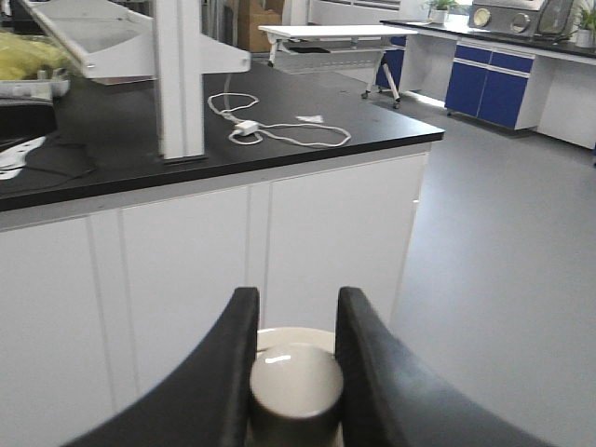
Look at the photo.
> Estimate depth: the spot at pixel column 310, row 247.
126.1 centimeters.
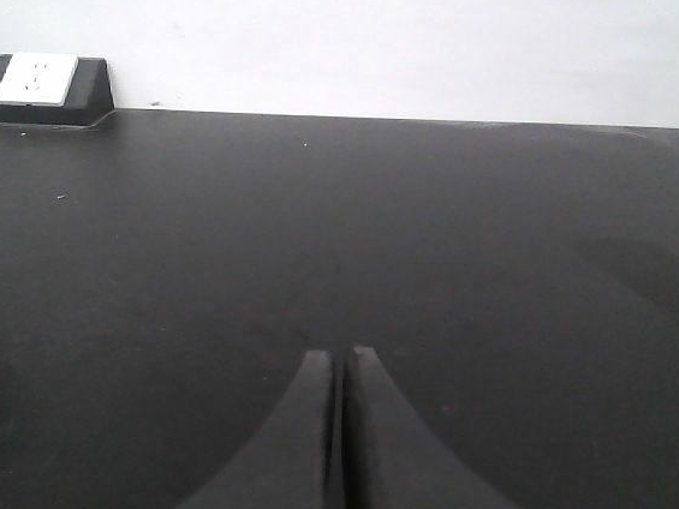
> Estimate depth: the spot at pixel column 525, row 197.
61.9 centimeters.
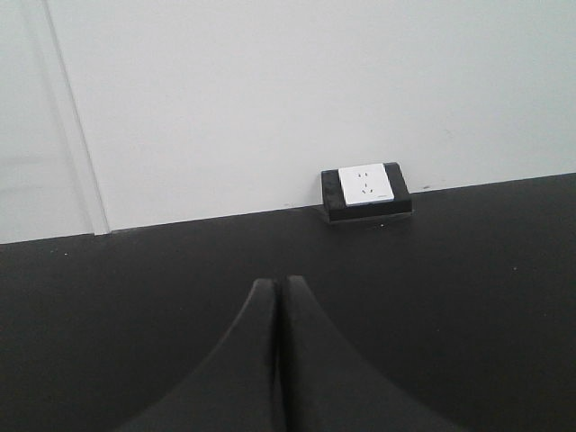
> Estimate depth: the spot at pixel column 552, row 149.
85.7 centimeters.
